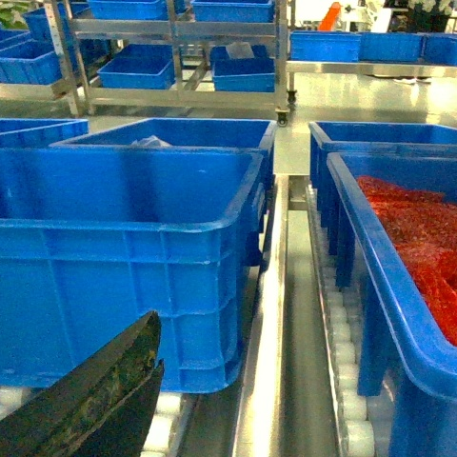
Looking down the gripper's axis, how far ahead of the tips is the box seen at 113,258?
Something like 17 centimeters.

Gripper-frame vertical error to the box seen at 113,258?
Move the gripper 9 centimeters down.

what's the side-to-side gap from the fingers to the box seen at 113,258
14 centimeters to the left, approximately.

